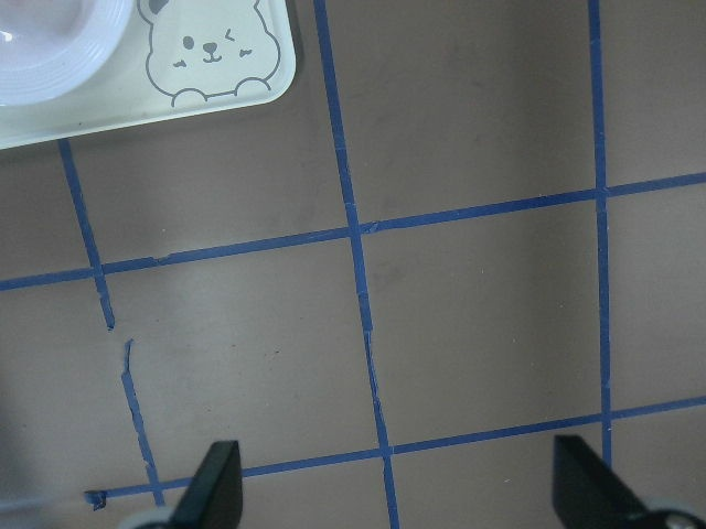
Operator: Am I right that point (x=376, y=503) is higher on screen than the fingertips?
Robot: No.
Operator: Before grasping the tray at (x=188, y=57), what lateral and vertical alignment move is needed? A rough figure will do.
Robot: 16 cm to the left, 20 cm up.
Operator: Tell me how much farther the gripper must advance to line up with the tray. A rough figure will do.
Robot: About 31 cm.
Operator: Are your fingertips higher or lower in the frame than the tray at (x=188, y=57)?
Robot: Lower.
